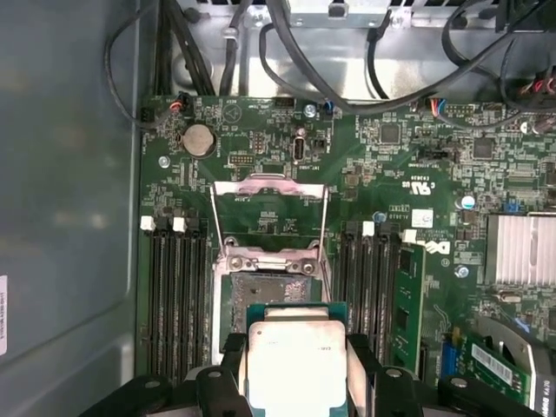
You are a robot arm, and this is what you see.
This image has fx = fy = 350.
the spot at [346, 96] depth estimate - 23 centimeters
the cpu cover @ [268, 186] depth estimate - 22 centimeters
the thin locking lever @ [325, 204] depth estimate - 22 centimeters
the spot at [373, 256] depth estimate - 22 centimeters
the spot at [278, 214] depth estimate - 22 centimeters
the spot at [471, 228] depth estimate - 22 centimeters
